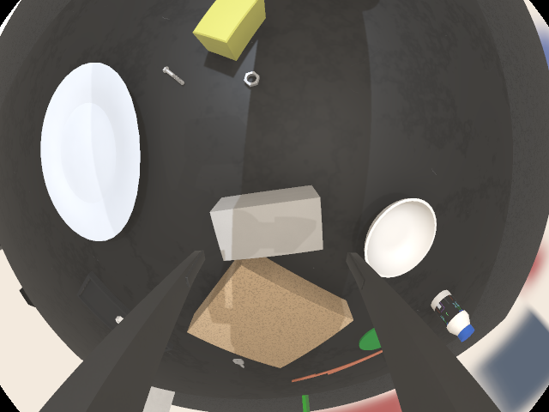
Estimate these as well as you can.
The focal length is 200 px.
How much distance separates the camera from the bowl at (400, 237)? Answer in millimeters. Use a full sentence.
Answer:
The bowl at (400, 237) sits 217 mm from the camera.
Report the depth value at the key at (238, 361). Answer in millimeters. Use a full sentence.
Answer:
The z-distance from the camera to the key at (238, 361) is 312 mm.
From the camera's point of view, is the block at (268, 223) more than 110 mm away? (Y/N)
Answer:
Y
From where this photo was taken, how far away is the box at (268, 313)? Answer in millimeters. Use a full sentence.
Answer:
Relative to the camera, the box at (268, 313) sits at a depth of 210 mm.
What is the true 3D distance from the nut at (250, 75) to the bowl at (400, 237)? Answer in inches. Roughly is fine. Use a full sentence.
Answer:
The distance separating the nut at (250, 75) and the bowl at (400, 237) is roughly 10 in.
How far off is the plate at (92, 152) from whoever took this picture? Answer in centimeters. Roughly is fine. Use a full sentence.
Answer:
Looking through the camera, the plate at (92, 152) is about 18 cm away.
